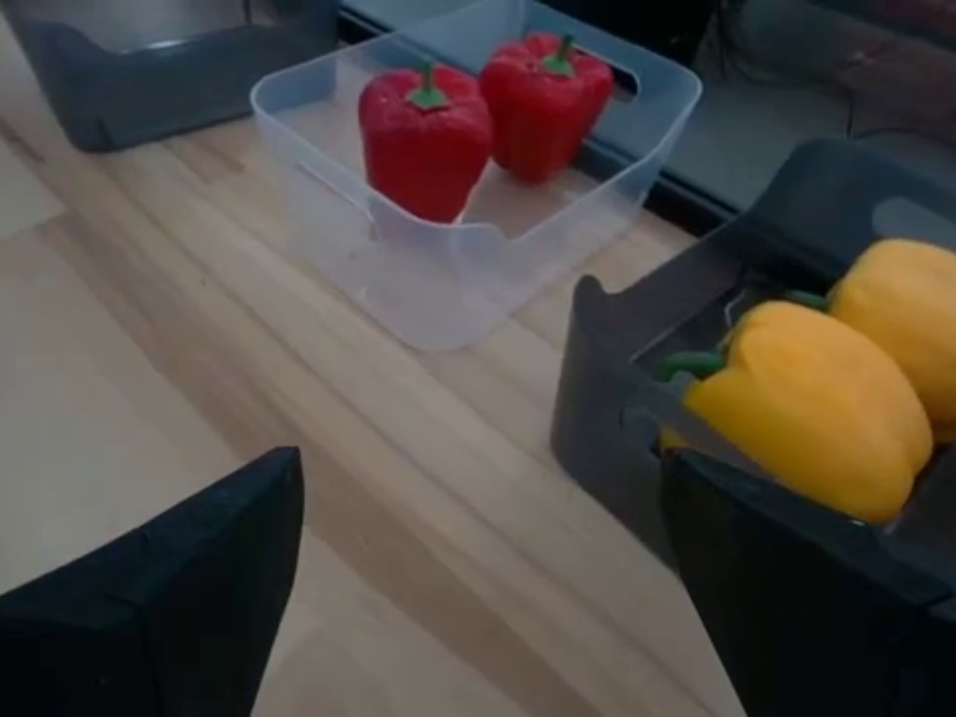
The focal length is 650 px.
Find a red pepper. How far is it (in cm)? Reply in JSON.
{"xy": [544, 80], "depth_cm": 33.4}
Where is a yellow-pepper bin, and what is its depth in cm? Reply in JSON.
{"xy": [809, 399], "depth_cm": 20.7}
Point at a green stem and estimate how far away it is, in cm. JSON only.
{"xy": [425, 98], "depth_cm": 31.1}
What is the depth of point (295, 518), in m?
0.103
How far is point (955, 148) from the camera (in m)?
2.050
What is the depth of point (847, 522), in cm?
7.8
